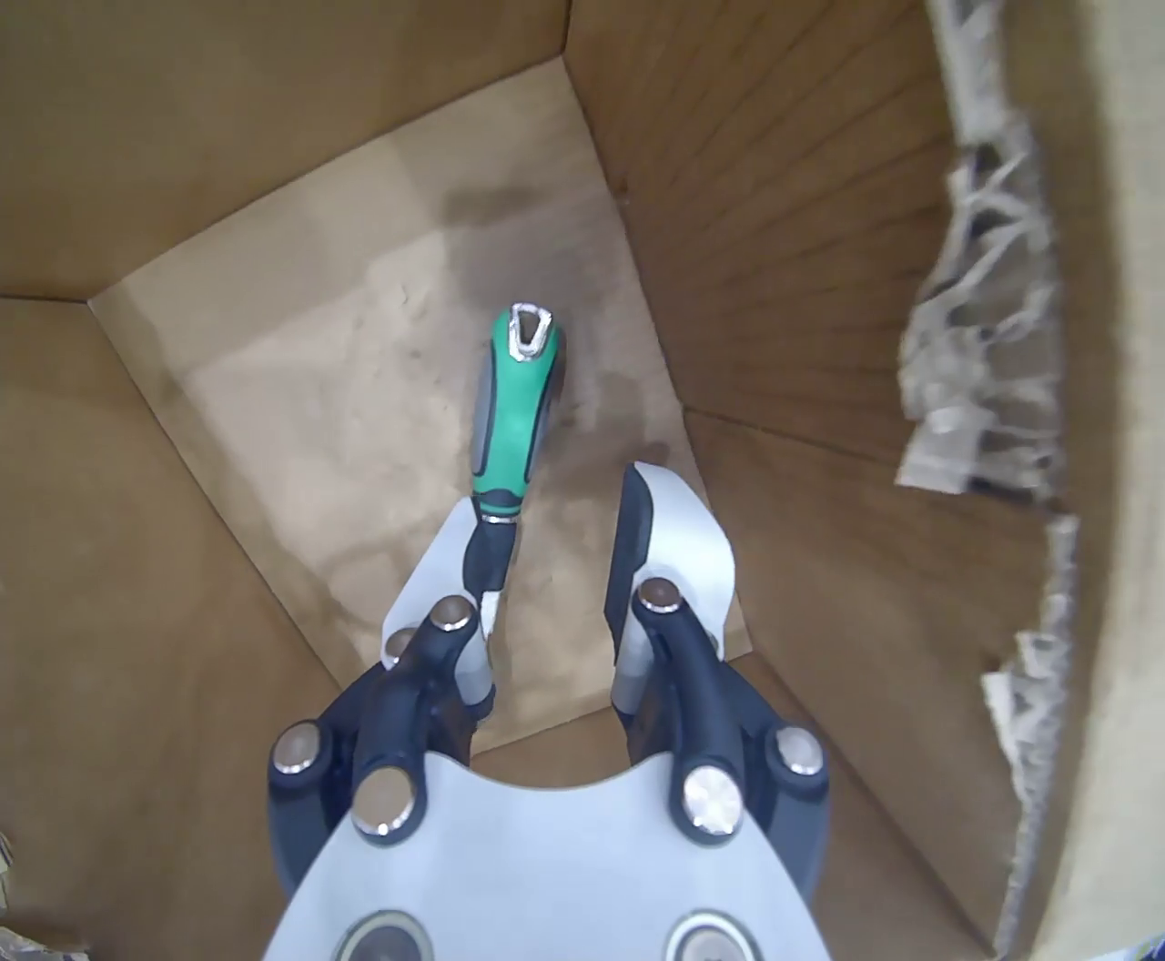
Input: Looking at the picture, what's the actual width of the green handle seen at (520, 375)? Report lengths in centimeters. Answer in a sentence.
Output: The real width of the green handle seen at (520, 375) is roughly 3.0 cm.
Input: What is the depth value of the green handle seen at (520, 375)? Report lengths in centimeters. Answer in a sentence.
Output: Measured from the camera, the green handle seen at (520, 375) is 17.2 cm away.
